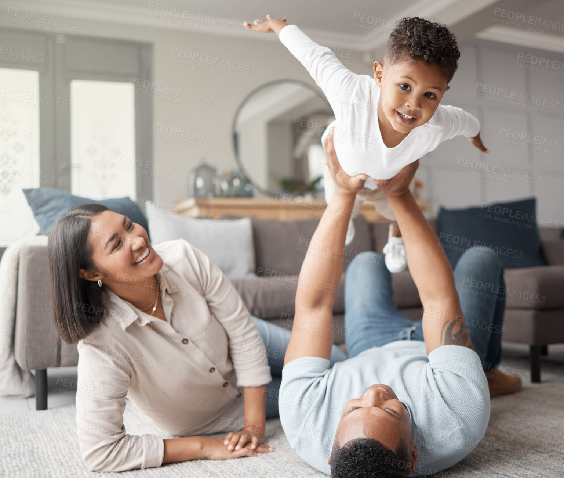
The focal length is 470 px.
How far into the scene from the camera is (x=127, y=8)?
14.1ft

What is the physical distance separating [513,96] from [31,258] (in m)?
5.41

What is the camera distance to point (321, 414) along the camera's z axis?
112cm

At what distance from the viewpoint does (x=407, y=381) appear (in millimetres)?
1150

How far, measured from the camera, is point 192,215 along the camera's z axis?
3863mm

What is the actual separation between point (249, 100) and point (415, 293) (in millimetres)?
2904

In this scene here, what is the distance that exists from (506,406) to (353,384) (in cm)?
94

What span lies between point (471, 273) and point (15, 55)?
4.26 m

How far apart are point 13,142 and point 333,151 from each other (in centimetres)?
379

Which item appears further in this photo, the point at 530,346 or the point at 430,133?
the point at 530,346

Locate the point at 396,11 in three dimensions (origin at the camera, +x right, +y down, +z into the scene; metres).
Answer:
(1.09, -2.15, 4.46)

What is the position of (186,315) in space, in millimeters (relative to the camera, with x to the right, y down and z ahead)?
(-280, 225, 1384)

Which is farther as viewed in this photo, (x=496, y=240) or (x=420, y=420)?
(x=496, y=240)

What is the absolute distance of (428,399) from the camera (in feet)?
3.56

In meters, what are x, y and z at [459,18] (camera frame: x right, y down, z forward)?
(1.52, -1.89, 4.03)

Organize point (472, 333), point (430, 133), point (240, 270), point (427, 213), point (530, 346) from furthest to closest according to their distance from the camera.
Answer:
point (427, 213) → point (240, 270) → point (530, 346) → point (472, 333) → point (430, 133)

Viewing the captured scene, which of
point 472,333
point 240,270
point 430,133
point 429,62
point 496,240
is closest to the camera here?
point 429,62

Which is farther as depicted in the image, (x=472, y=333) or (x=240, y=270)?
(x=240, y=270)

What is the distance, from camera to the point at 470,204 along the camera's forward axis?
17.6 feet

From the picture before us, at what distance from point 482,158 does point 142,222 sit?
14.1ft

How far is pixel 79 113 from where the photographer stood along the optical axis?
14.1 ft

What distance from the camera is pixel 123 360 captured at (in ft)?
4.06

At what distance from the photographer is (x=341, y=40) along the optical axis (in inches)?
197
